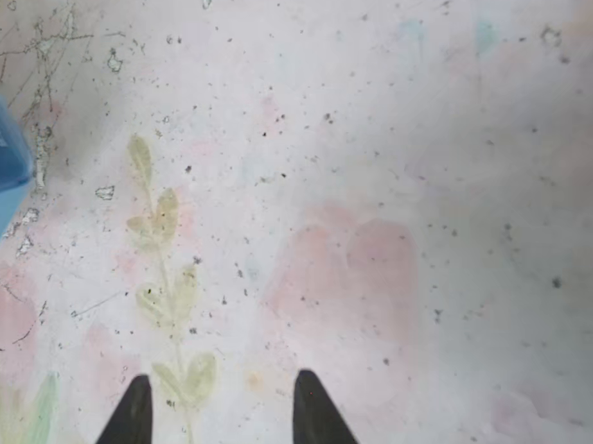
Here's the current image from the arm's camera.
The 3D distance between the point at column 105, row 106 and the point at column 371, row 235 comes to 5.7 in.
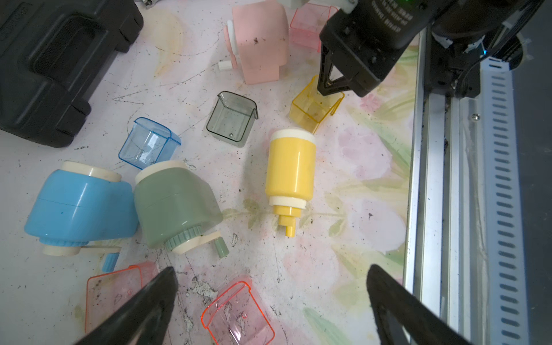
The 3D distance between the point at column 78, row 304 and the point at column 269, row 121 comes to 12.2 in.
